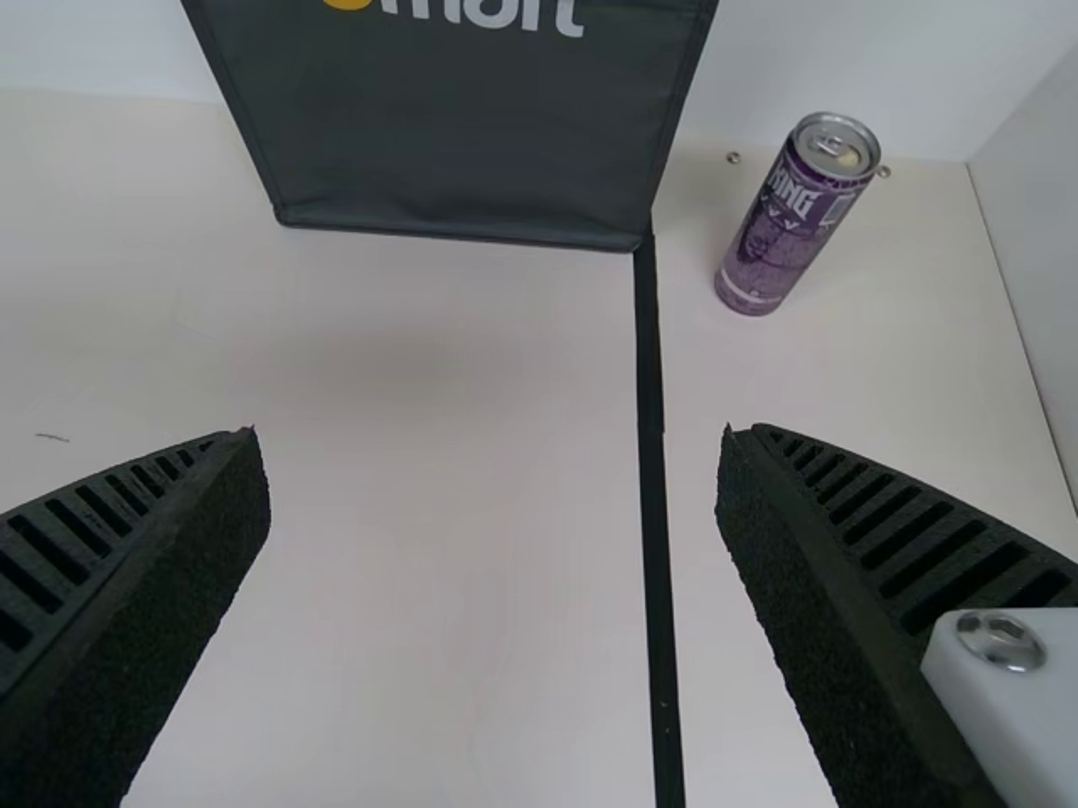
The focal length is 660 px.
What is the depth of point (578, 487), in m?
0.452
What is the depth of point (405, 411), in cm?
46.7
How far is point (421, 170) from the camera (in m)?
0.476
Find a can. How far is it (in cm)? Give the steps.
Pixel: (794, 229)
Edge pixels: (725, 302), (856, 121)
Size in the image = √((856 - 725)² + (302 - 121)²) = 223 px
Real size ≈ 15.4 cm
Distance = focal length × real size / size in the image = 660 × 15.4 / 223 = 45.6 cm
